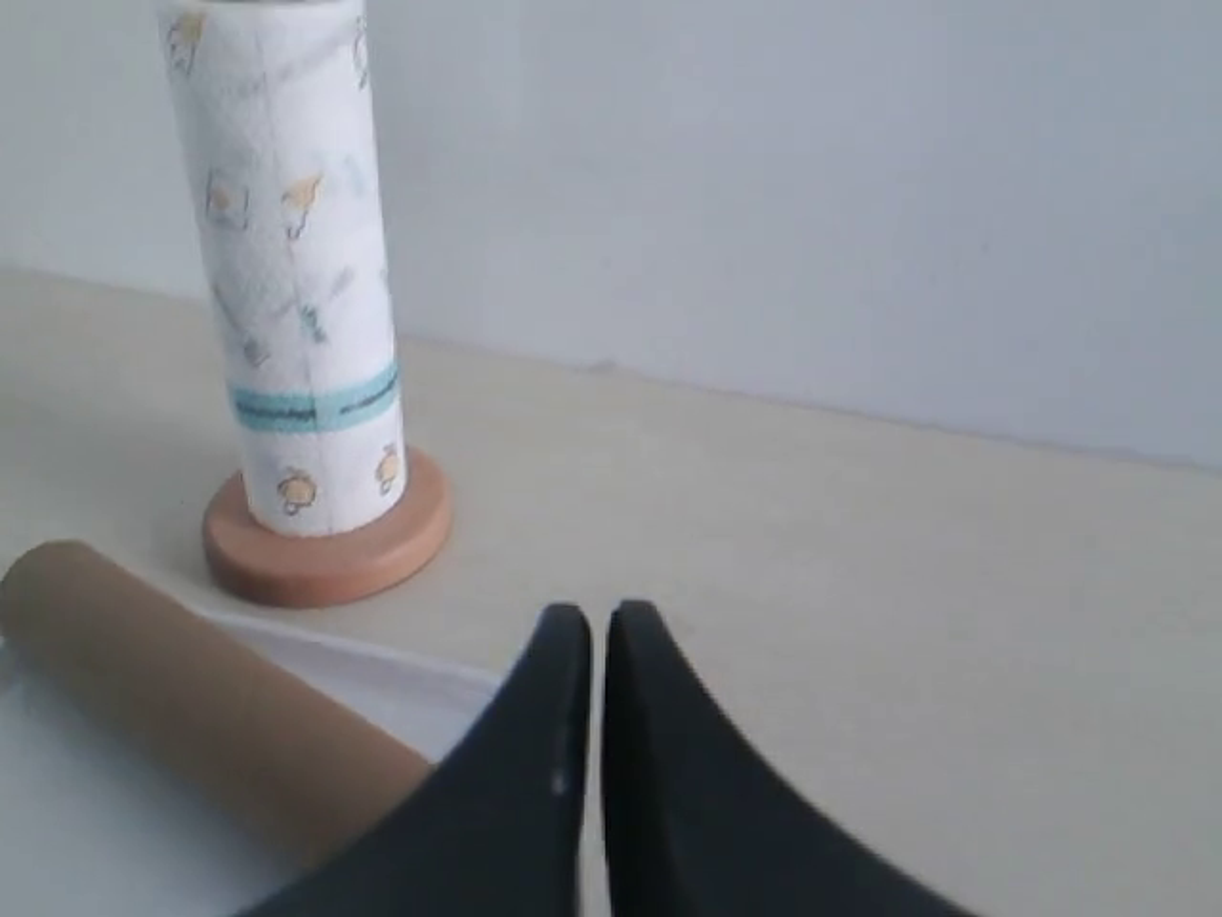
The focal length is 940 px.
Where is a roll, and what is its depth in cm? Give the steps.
Position in the image: (289, 249)
Edge pixels: (207, 271), (386, 254)
Size in pixels = √((386 − 207)² + (271 − 254)²) = 180 px
True size ≈ 7.7 cm
Distance = focal length × true size / size in pixels = 940 × 7.7 / 180 = 40.2 cm
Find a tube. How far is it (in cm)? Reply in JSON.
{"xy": [191, 696], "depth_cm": 35.9}
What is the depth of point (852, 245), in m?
0.577
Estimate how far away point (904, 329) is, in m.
0.593
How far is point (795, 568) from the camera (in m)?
0.501
